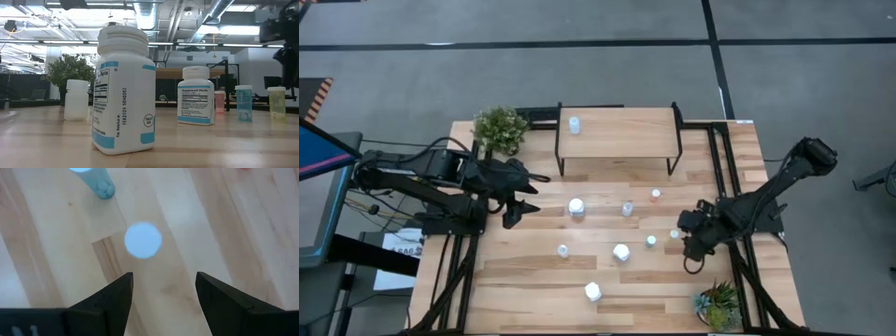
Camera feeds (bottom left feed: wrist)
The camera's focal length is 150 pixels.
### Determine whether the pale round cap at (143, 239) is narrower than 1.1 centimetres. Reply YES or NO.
NO

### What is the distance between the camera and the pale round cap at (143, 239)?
Depth: 4 inches.

